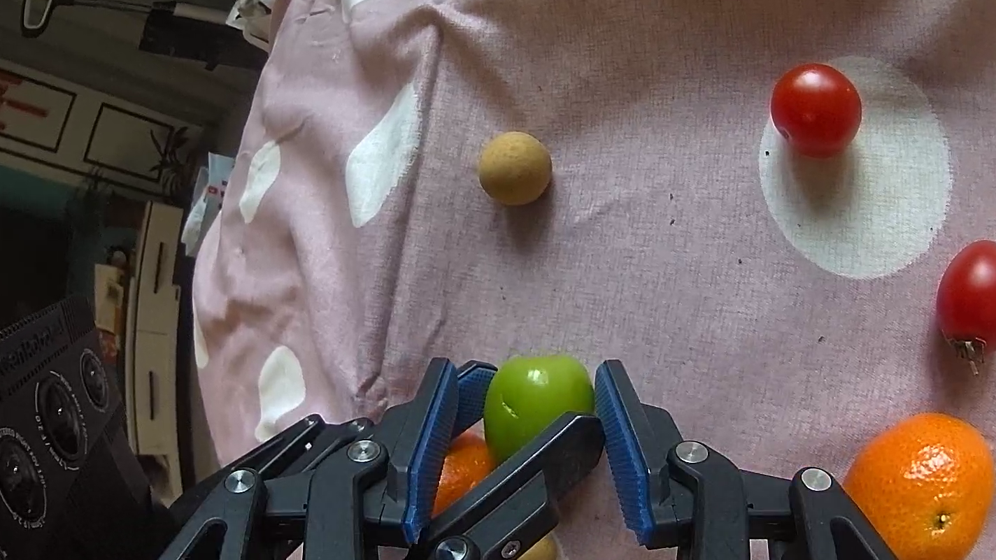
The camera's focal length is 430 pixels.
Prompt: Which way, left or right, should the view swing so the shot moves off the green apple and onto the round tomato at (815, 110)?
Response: Right

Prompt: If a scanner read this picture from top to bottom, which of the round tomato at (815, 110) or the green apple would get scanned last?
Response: The green apple

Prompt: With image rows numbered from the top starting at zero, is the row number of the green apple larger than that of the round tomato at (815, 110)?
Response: Yes

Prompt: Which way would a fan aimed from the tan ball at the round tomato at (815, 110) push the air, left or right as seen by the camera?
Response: Right

